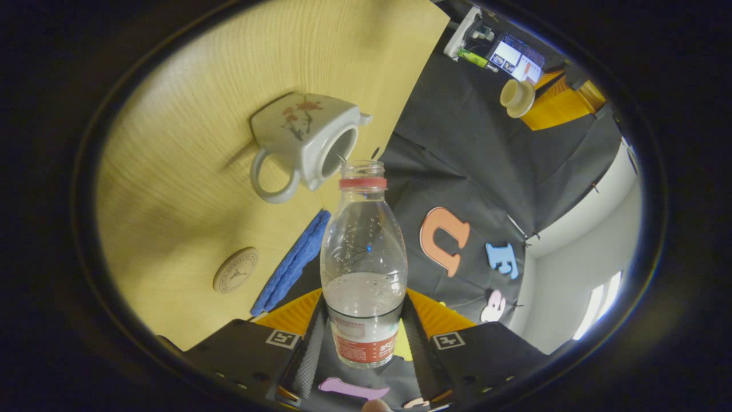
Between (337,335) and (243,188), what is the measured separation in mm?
198

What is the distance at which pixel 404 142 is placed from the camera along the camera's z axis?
3.454 feet

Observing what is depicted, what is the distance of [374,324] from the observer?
0.10 meters

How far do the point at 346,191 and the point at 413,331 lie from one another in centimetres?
10.9

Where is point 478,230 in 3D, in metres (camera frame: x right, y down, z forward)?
(0.653, 0.140, 0.937)

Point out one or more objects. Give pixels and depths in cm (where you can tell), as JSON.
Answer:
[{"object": "lid", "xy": [517, 97]}, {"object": "open teapot", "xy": [306, 143], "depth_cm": 11.1}, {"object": "water bottle", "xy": [363, 269]}]

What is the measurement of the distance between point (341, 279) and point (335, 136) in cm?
11.7

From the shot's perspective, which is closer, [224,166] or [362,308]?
[362,308]

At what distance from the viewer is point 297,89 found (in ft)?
0.48

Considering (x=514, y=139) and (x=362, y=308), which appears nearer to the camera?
(x=362, y=308)

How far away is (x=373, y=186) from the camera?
4.42 inches

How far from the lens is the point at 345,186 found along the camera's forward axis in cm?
11.3

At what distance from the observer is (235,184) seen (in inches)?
6.36

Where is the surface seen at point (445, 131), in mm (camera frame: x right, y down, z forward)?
(430, -496, 867)

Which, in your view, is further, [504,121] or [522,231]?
[522,231]

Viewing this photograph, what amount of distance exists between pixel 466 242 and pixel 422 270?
0.36 metres

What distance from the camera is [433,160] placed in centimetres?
106.1

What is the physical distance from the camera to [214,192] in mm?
135
